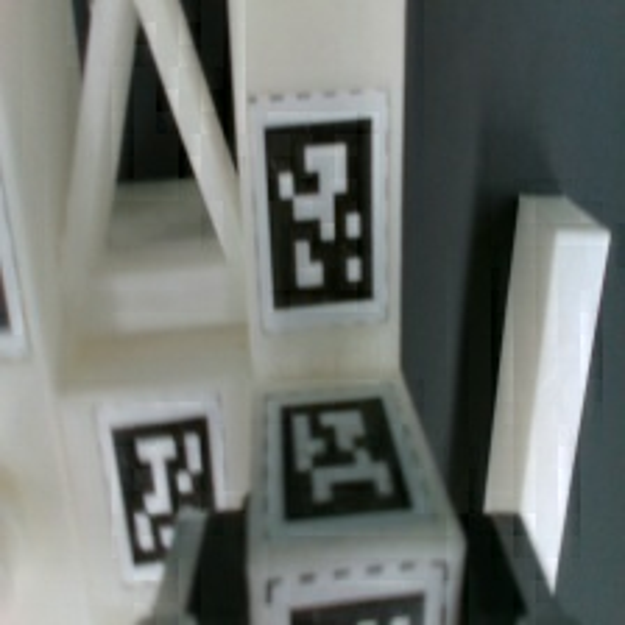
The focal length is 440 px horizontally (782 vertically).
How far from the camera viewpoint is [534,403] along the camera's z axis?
17.7 cm

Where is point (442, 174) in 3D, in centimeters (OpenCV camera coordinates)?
(5.2, -3.1, 18.5)

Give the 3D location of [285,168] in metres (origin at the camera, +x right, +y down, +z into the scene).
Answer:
(-0.008, -0.019, 0.110)

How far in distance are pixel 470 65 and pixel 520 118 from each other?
2.5 centimetres

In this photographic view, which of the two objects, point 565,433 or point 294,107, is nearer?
point 294,107

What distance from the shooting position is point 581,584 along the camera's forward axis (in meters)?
0.236

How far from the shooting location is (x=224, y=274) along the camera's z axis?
13.2 centimetres

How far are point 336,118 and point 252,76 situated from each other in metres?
0.021

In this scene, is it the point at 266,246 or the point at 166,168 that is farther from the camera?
the point at 166,168

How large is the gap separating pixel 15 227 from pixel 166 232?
0.122ft

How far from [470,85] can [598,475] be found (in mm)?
133

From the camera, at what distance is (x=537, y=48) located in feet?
0.578

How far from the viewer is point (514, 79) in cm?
17.8

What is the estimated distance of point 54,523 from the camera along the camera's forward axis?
10.8 cm

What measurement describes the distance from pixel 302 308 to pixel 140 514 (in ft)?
0.159

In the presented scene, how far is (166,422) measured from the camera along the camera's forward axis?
11.8cm

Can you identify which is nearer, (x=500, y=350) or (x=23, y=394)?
(x=23, y=394)

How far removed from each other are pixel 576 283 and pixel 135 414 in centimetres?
15.5

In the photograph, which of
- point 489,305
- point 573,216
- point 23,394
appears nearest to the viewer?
point 23,394

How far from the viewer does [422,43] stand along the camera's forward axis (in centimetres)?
17.3

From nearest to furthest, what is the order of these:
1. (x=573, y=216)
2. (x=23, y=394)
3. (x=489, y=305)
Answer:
(x=23, y=394), (x=573, y=216), (x=489, y=305)

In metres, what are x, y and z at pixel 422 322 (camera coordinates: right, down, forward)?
(0.048, 0.004, 0.199)

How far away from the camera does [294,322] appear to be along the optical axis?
10.5 centimetres
